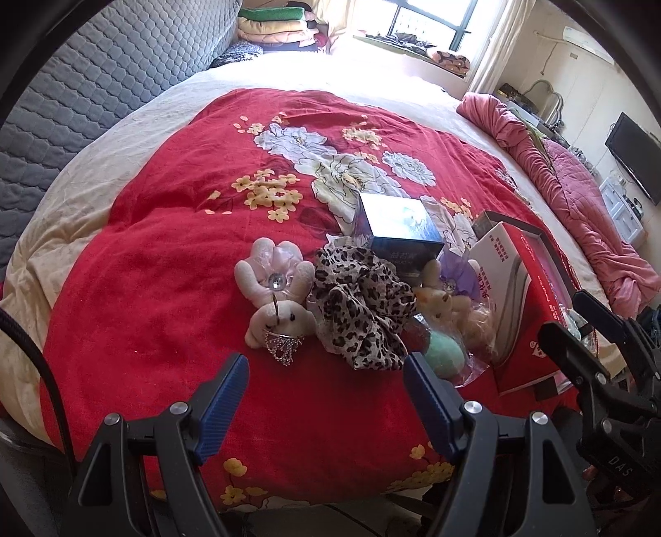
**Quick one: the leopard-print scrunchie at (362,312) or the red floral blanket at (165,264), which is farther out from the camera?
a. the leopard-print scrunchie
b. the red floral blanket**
b.

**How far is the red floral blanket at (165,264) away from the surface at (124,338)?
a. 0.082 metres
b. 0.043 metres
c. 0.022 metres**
a.

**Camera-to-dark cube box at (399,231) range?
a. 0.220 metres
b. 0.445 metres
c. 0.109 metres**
a.

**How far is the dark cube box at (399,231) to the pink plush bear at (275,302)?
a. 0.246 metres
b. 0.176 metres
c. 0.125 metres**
c.

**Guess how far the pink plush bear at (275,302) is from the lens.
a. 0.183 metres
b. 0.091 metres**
a.

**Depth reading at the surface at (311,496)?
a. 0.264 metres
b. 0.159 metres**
b.

